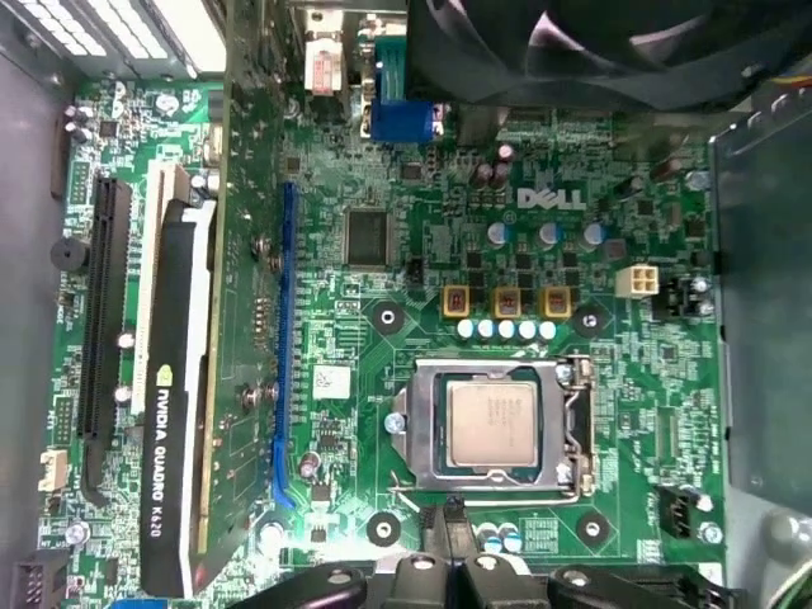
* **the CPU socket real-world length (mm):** 68
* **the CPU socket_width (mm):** 45
